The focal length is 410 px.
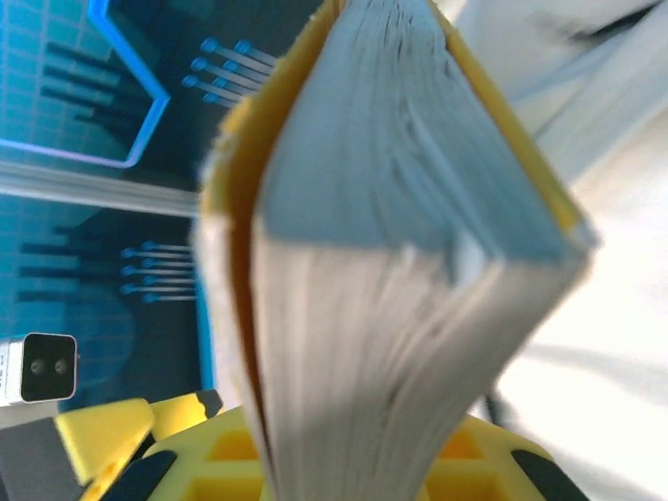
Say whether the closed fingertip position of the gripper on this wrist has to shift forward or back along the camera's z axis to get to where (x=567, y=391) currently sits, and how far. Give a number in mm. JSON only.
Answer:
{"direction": "forward", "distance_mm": 149}

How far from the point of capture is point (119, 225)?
0.814 m

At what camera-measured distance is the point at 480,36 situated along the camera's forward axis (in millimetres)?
279

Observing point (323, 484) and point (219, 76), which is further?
point (219, 76)

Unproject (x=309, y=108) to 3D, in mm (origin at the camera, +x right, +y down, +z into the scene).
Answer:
(-4, -23, 63)

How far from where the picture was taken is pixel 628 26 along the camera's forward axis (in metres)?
0.227

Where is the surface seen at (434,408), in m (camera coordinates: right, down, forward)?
(0.013, 0.020, 0.053)

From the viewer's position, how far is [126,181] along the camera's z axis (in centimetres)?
81.4

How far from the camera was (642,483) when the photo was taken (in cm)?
20.9

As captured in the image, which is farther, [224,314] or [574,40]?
[574,40]

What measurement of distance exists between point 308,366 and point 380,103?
1.63 inches

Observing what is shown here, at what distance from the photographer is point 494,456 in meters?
0.061

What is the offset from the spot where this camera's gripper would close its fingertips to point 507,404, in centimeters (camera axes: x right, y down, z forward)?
(11.5, 6.6, 18.1)

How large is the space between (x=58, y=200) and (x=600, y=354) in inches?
34.21

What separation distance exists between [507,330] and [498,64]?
280mm

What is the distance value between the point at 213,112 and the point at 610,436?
655mm

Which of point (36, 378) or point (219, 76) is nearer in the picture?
point (36, 378)

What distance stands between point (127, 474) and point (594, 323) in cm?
25.8

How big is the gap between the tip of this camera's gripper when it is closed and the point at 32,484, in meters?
0.174

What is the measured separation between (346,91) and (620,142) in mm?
245

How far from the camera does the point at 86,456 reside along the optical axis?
0.183 m

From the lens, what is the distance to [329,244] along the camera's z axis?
0.154ft

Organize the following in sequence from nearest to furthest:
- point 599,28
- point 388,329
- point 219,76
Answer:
point 388,329, point 599,28, point 219,76

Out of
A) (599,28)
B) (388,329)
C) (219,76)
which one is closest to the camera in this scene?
(388,329)

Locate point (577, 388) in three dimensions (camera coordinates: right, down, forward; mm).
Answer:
(142, 79, 238)

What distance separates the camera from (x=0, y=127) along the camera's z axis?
2.059ft

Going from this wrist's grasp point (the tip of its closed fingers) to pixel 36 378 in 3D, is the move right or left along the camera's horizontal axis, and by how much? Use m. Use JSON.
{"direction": "left", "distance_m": 0.185}
